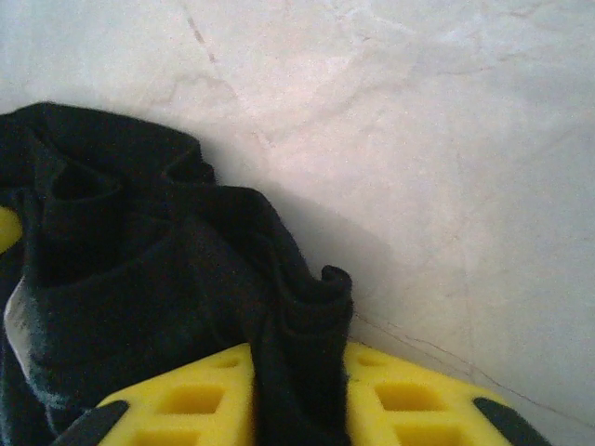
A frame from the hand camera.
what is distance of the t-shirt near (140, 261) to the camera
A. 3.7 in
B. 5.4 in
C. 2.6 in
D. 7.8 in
A.
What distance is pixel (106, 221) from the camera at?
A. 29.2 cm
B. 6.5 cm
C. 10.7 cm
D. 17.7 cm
C.
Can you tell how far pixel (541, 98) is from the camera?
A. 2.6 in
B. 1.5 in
A.
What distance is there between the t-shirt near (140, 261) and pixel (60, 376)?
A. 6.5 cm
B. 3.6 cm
B.
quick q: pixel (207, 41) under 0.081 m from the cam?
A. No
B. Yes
A.
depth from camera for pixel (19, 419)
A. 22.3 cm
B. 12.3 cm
B.
